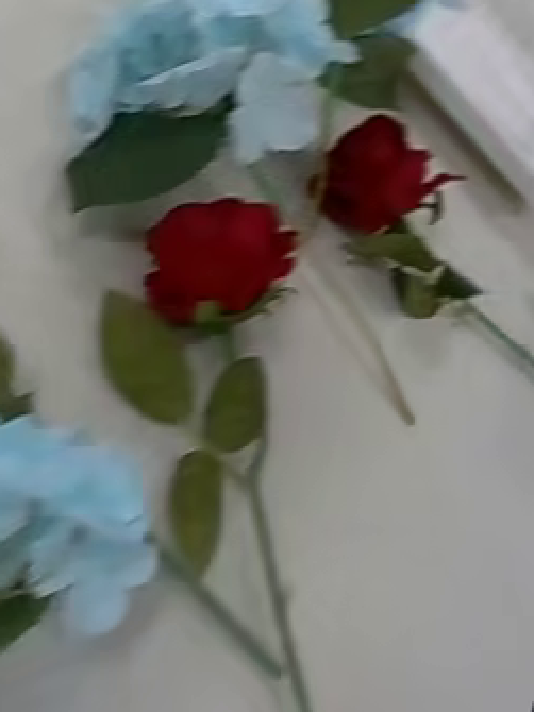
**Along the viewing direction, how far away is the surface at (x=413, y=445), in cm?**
around 52.7 cm

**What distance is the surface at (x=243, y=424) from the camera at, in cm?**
around 42.4 cm

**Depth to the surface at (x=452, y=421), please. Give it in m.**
around 0.555 m

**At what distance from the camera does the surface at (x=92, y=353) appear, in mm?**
around 422 mm

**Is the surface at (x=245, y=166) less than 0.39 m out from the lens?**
nope

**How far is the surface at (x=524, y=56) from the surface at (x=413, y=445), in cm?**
around 49.0 cm

